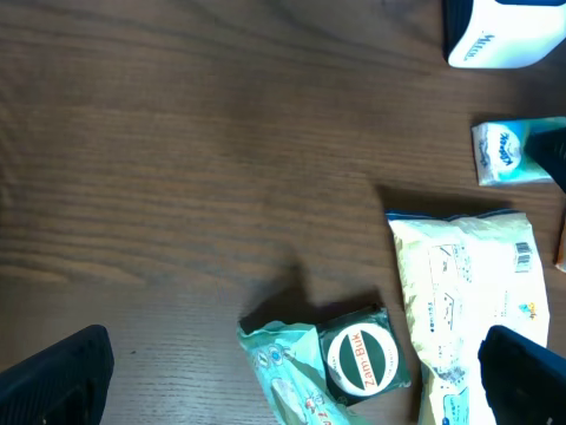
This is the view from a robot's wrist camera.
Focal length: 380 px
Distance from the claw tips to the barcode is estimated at 27 cm.
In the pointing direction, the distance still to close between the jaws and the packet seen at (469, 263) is 16 cm.
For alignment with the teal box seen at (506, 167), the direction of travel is right.
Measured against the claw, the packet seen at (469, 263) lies right.
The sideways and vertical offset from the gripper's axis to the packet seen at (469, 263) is 13 cm right and 8 cm down.
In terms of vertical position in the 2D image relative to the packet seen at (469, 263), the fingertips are further down.
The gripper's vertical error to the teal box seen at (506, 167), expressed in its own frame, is 3 cm down.
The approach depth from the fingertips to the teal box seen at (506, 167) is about 23 cm.
